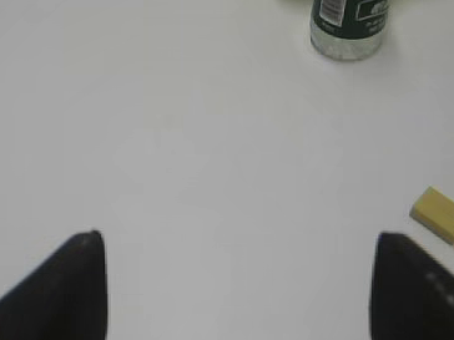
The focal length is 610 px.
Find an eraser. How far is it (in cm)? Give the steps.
Location: (435, 209)
Edge pixels: (431, 229), (451, 199)
Size in the image = sqrt((451 - 431)^2 + (229 - 199)^2) = 36 px
Physical size ≈ 2.3 cm
Distance = focal length * physical size / size in the image = 610 * 2.3 / 36 = 39.0 cm
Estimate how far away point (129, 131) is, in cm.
44.2
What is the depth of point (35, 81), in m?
0.477
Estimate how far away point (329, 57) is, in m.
0.489
